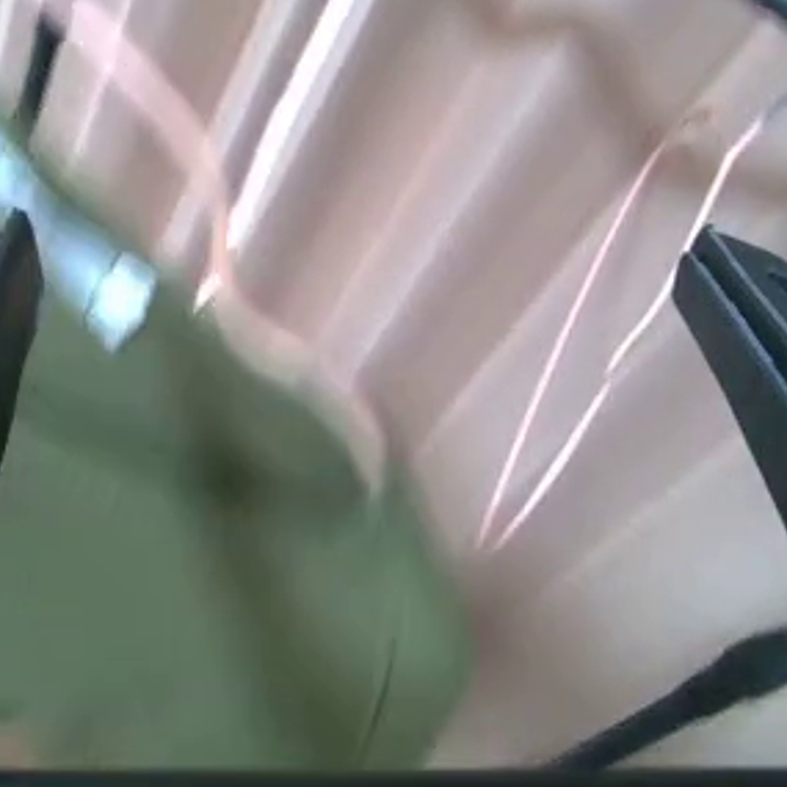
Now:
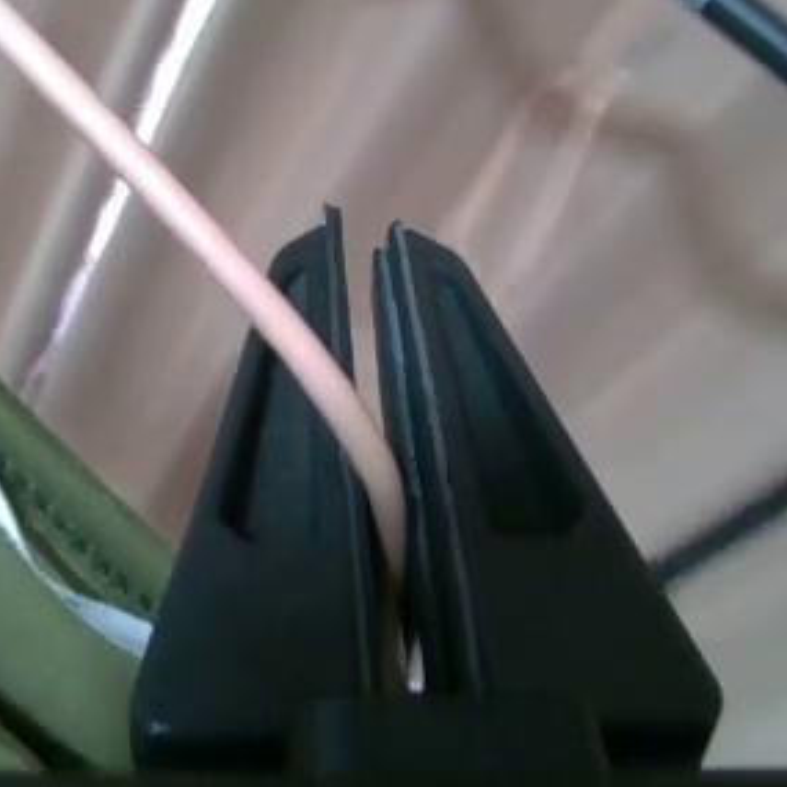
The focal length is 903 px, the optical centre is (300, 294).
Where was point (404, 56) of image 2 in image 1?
[518, 108]
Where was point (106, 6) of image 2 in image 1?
[222, 61]
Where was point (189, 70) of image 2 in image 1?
[301, 121]
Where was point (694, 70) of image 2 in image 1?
out of view
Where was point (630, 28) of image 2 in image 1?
[755, 80]
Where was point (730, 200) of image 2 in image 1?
out of view
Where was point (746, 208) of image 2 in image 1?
out of view
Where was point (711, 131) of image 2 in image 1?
out of view
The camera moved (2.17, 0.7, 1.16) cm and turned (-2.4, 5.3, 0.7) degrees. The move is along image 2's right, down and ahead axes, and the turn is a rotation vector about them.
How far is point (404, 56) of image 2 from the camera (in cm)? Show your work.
In image 1: (518, 108)
Lens distortion: small
Without the rotation = (518, 108) rotated by (2.4, -5.3, -0.7) degrees = (430, 70)
Parallax in x = 430 − 404 = 26 px
Pixels from centre = 430 − 300 = 130 px
Depth = (focal length × move right − pixels from centre × move ahead) / parallax = (903 × 2.17 − 130 × 1.16) / 26 = (1959.51 − 150.8) / 26 = 1808.71 / 26 = 69.6 cm
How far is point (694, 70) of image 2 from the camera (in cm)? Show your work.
In image 1: out of view, so can't triangulate
Estimated depth ≈ 59.5 cm
